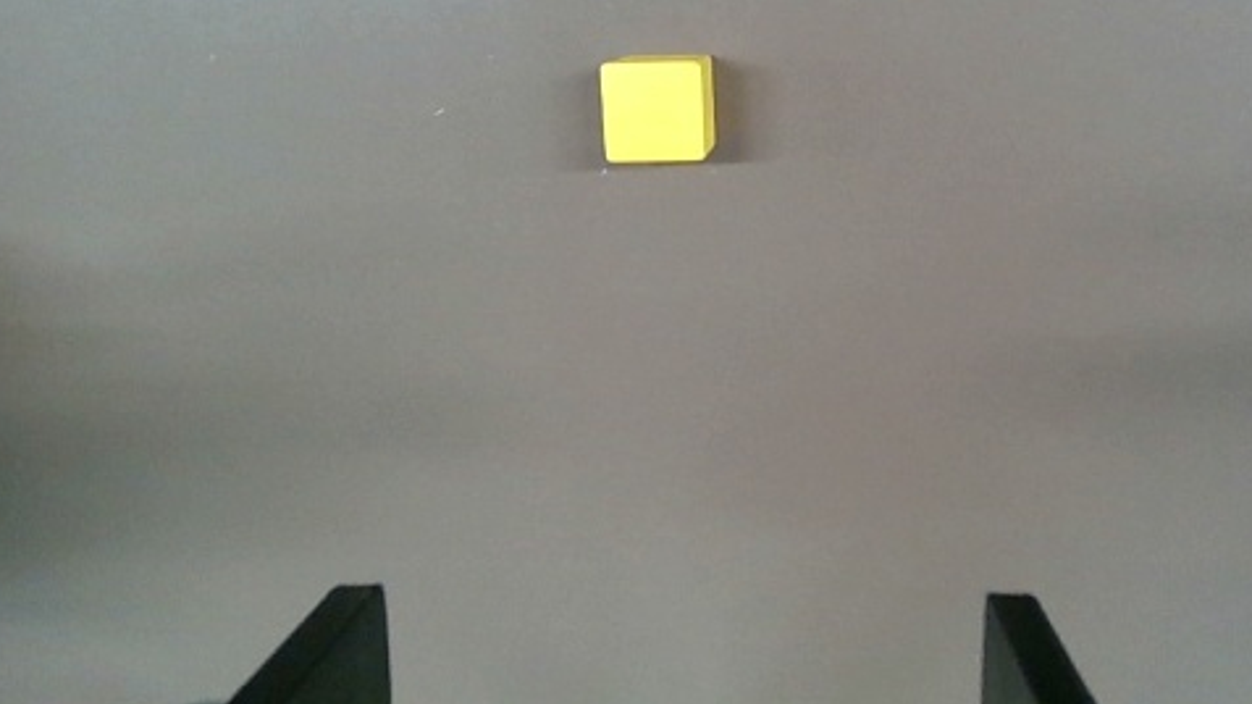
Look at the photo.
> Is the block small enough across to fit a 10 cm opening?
Yes
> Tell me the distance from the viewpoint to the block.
49.8 cm
